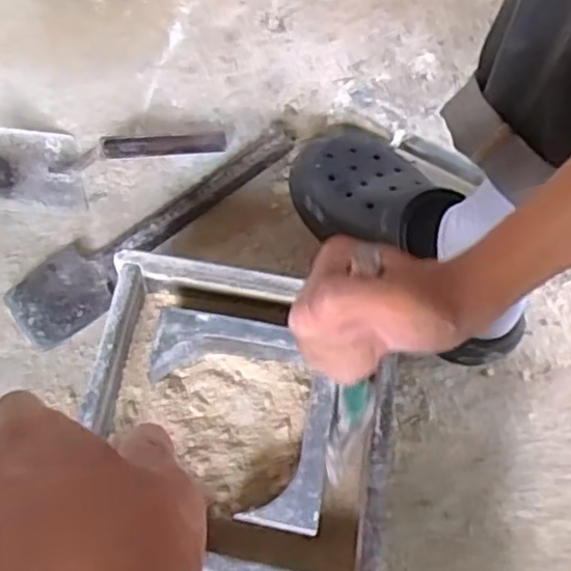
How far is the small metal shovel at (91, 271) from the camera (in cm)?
74.1
